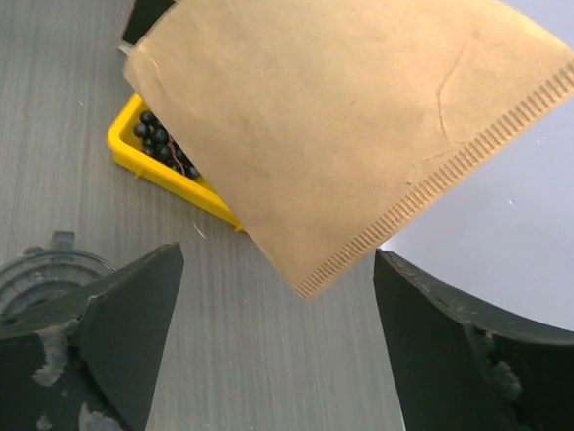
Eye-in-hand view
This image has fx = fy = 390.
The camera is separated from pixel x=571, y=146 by 48.1 centimeters.
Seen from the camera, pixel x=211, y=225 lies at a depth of 52.9 centimeters.
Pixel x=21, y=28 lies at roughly 47.0 centimeters from the camera.
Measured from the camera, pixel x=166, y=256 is 13.3 centimeters away.
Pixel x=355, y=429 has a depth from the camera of 55.4 centimeters.
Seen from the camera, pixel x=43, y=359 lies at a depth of 6.4 centimeters.
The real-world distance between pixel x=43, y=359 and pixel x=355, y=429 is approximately 58.2 centimeters.
